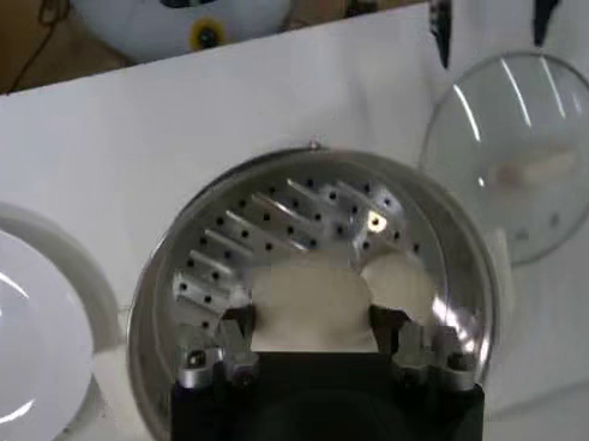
- If you measured straight from the spot at pixel (139, 177) to the spot at pixel (372, 185) with a ruler, what would you get?
- 277 millimeters
- If you measured straight from the spot at pixel (119, 120) to the spot at pixel (52, 60) with a ruler, what would you get?
- 852 millimeters
- If you measured straight from the spot at pixel (552, 284) to the spot at pixel (275, 68) with a ruler, what would you get?
- 511 millimeters
- Which one is less deep in the scene, the spot at pixel (372, 185) or the spot at pixel (552, 284)?
- The spot at pixel (372, 185)
- Could you figure out which of the spot at pixel (52, 60) and the spot at pixel (119, 120) is farther away?
- The spot at pixel (52, 60)
